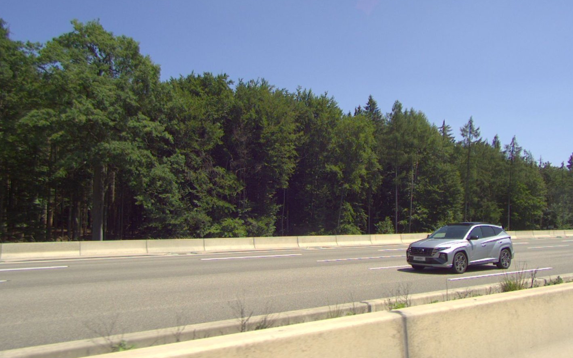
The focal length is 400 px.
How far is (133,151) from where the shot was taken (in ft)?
120

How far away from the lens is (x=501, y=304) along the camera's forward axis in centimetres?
311

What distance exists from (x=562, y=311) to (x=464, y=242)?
36.8 ft

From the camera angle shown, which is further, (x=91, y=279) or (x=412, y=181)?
(x=412, y=181)

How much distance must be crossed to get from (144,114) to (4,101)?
15.4 metres

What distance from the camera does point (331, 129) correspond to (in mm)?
64234

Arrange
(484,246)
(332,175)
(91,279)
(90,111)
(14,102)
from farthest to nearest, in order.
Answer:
1. (332,175)
2. (14,102)
3. (90,111)
4. (484,246)
5. (91,279)

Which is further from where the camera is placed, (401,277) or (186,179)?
(186,179)

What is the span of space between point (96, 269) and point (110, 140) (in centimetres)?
2285

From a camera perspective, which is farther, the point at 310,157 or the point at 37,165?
the point at 310,157

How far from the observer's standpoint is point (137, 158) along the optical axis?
3900cm

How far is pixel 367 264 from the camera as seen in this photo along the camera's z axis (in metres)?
15.3

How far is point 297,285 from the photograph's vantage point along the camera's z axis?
1028cm

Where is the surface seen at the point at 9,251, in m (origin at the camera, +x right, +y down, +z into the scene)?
(-13.75, 3.47, 19.10)

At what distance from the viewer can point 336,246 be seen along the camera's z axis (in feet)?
88.2

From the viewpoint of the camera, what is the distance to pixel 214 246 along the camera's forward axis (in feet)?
81.5

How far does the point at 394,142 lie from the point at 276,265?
6118 centimetres

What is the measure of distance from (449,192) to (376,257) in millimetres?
63232

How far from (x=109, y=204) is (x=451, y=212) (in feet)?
198

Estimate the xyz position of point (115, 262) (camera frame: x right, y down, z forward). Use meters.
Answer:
(-7.39, 3.47, 16.80)

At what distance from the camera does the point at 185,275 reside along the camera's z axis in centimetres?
1241

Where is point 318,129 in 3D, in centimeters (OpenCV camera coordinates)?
(492, -735, 6227)

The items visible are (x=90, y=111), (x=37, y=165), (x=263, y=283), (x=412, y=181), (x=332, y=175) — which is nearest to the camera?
(x=263, y=283)
